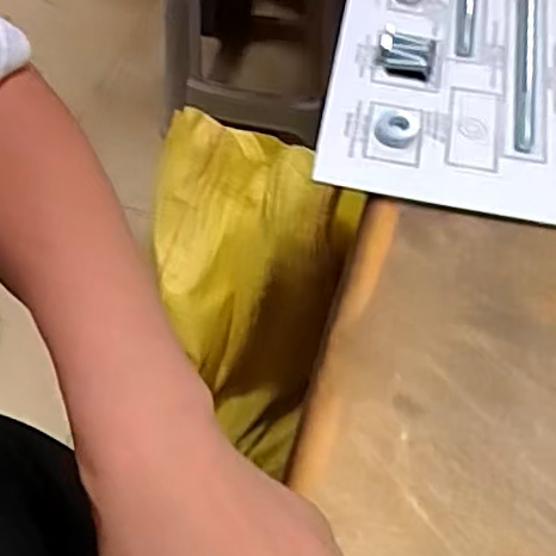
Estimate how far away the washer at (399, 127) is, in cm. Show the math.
Edges: (373, 130), (419, 130)
Real size ~ 2.8 cm
Size in the image = 419 - 373 = 46 px
Focal length ~ 710 px
Distance from the camera = focal length * real size / size in the image = 710 * 2.8 / 46 = 43.2 cm
